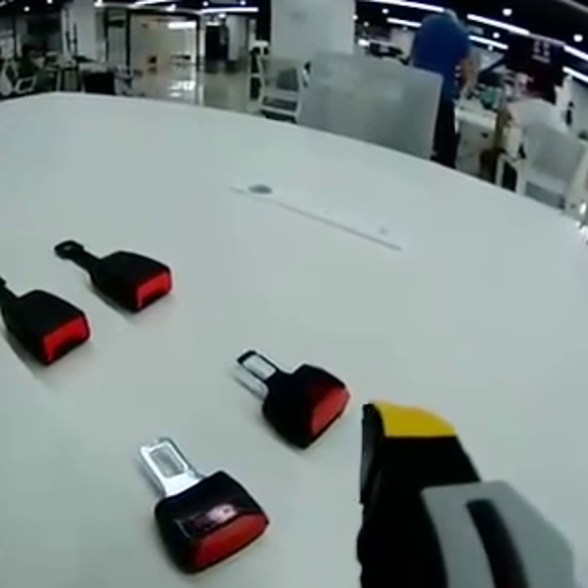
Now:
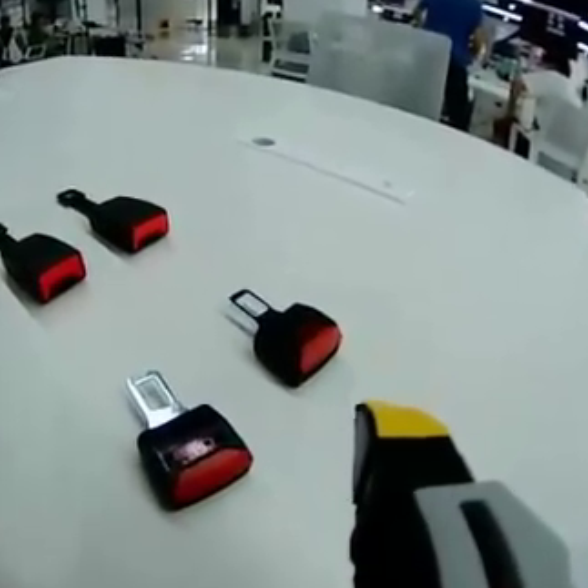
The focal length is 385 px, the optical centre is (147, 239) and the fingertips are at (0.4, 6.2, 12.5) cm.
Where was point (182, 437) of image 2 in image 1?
[201, 505]
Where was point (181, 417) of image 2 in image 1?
[198, 485]
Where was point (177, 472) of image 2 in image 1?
[198, 539]
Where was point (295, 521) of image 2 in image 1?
[309, 577]
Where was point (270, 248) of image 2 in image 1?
[272, 304]
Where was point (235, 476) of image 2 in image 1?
[252, 538]
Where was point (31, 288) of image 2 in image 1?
[35, 349]
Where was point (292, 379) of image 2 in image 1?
[301, 441]
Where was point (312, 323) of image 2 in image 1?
[320, 384]
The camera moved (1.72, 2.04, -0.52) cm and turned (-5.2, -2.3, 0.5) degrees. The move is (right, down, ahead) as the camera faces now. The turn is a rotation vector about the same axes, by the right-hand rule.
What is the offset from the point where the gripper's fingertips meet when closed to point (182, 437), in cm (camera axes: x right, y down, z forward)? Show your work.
Match in image 1: (201, 505)
Lens distortion: too large to triangulate
Depth ≈ 17.7 cm
Right of the camera ≈ 1.8 cm
Down from the camera ≈ 10.1 cm
Offset = (right, down, depth) - fingertips = (1.8, 10.1, 17.7) - (0.4, 6.2, 12.5) = (1.4, 3.9, 5.2) cm
Between the fingers? no
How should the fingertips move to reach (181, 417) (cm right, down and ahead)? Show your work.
Match in image 1: (198, 485)
Lens distortion: too large to triangulate
Depth ≈ 19.1 cm
Right of the camera ≈ 1.8 cm
Down from the camera ≈ 9.6 cm
Offset = (right, down, depth) - fingertips = (1.8, 9.6, 19.1) - (0.4, 6.2, 12.5) = (1.4, 3.4, 6.6) cm
Between the fingers? no
